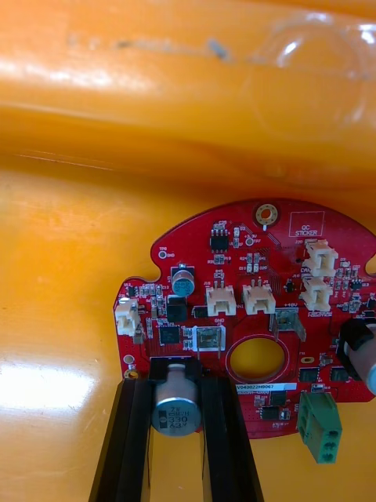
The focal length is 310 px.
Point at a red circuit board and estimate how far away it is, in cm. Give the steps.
Pixel: (281, 252)
Edge pixels: (139, 318), (348, 318)
Span in pixels = 348 - 139 = 209 px
True span ≈ 6.7 cm
Depth = focal length * true span / span in pixels = 310 * 6.7 / 209 = 9.9 cm
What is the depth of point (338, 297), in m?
0.10
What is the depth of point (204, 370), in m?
0.10
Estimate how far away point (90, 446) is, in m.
0.12
